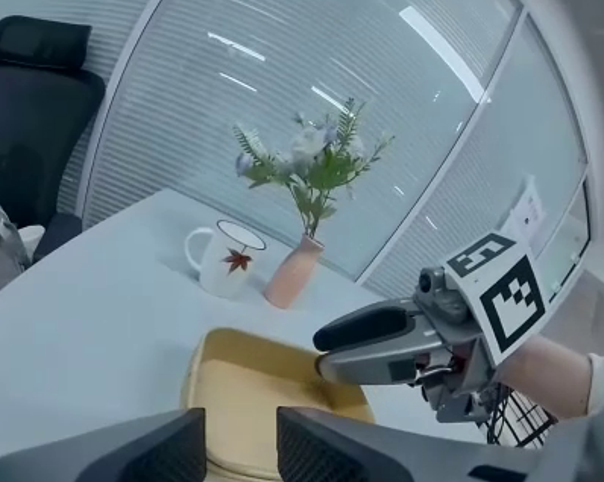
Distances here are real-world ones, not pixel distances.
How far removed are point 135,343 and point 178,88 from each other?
0.72 m

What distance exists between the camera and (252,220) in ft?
2.54

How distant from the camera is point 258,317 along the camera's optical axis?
0.32 metres

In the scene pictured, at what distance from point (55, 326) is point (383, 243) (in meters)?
0.97

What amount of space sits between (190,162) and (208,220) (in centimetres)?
22.9

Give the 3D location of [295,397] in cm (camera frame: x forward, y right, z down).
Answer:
(18.8, -0.1, 15.0)

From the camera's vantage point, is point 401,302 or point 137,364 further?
point 401,302

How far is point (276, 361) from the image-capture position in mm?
194

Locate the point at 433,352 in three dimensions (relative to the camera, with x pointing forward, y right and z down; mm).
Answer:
(152, 101, 77)

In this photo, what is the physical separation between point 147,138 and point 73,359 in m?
0.71

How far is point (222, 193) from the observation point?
2.358 feet

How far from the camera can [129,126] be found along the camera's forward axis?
57.1 centimetres

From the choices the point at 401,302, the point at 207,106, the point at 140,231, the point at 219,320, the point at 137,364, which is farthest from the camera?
the point at 207,106

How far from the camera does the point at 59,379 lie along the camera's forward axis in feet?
0.28

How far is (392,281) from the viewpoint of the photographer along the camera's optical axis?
1.00m

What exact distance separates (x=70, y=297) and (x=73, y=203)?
72.0 centimetres

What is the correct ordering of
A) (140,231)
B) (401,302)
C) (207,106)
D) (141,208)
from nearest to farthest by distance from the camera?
1. (401,302)
2. (140,231)
3. (141,208)
4. (207,106)

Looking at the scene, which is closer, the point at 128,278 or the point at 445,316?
the point at 445,316

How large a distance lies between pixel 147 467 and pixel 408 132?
3.201 ft

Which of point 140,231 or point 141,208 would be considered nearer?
point 140,231

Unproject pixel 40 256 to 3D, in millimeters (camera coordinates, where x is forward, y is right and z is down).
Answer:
(258, -476, -3)

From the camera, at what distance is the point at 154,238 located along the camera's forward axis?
34.3 centimetres

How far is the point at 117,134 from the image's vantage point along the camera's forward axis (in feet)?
1.86
